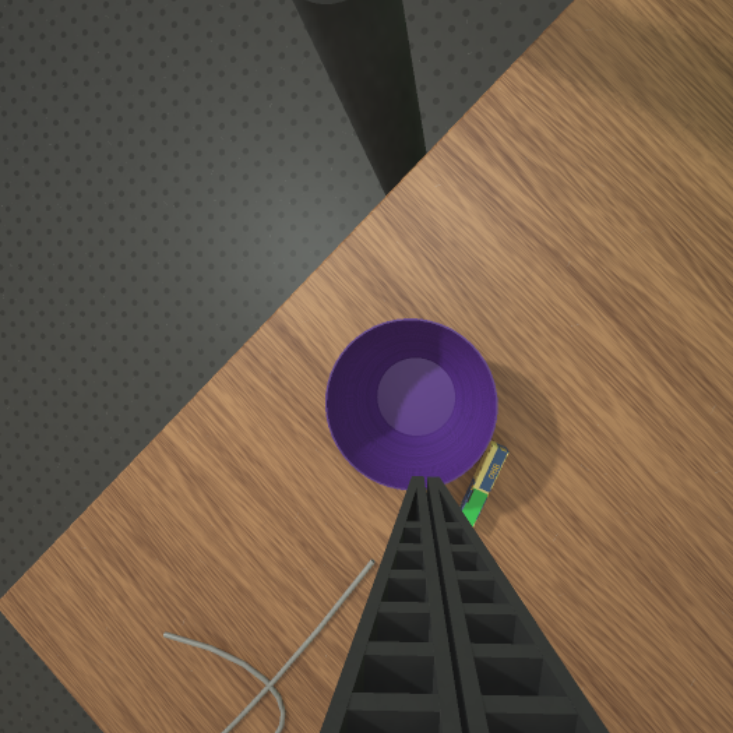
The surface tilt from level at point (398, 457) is 58 deg.
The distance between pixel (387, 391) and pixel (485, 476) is 10.1 cm.
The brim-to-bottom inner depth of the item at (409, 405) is 5.1 cm.
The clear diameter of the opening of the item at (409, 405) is 11.8 cm.
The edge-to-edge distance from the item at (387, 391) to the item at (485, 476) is 2.3 cm.
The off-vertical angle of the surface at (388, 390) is 90 deg.
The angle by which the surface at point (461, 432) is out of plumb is 33 deg.
